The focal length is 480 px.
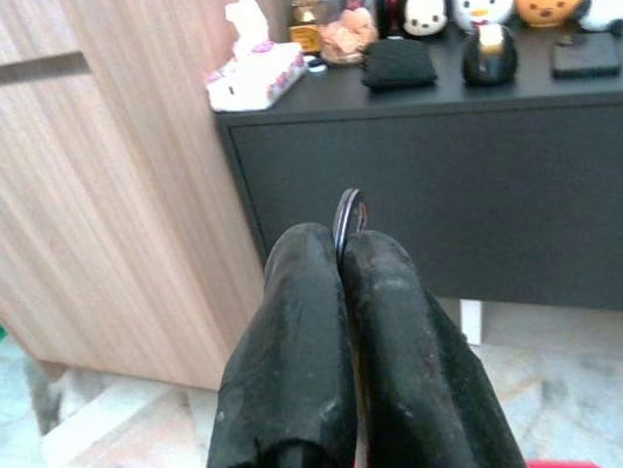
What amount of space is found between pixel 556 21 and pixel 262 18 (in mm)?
479

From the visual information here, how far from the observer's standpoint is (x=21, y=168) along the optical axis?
69.4cm

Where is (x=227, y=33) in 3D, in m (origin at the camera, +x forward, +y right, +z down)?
(0.777, -0.137, -0.325)

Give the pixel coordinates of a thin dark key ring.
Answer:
(352,211)

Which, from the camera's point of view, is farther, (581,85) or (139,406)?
(139,406)

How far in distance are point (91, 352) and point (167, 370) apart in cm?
18.6

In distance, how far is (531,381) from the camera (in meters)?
0.894

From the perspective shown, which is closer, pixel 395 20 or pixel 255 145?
pixel 255 145

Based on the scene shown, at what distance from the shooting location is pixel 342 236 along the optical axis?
90 millimetres

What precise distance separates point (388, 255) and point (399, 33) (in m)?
0.898

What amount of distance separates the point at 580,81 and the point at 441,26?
13.01 inches

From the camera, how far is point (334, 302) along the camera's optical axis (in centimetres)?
6.5

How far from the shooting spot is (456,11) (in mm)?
832

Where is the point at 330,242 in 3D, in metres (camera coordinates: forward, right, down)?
(0.083, 0.003, 0.002)

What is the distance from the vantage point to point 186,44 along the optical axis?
68.4 centimetres

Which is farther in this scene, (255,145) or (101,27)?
(255,145)

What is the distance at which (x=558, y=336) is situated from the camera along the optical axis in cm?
96.0

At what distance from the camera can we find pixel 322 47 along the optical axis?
84.5cm
